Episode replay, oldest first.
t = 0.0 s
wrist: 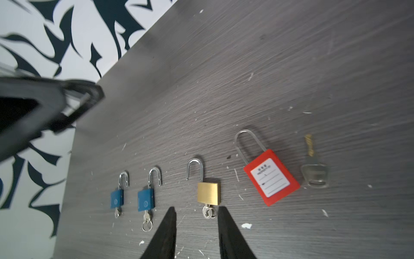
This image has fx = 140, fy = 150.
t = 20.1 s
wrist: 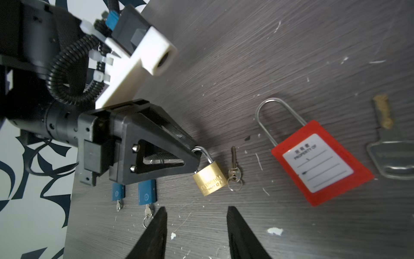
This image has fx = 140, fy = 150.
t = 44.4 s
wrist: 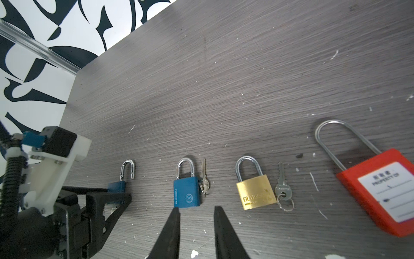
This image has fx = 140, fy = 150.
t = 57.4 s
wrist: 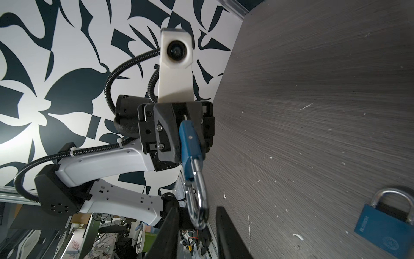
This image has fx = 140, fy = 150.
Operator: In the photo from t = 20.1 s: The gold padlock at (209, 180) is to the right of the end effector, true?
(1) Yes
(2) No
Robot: 1
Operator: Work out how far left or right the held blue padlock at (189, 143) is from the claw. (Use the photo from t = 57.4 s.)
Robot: 0.2 inches to the left.
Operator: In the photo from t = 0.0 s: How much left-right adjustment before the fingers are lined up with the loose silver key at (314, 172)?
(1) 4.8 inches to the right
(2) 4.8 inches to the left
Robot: 1
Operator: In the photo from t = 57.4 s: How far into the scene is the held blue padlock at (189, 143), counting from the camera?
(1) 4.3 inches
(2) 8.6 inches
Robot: 1
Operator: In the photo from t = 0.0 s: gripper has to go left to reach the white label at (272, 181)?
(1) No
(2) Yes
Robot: 1
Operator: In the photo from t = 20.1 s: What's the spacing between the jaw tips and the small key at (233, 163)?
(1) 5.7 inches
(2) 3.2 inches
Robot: 2
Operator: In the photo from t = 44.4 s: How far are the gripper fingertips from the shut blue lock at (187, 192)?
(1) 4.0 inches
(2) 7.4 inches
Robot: 1
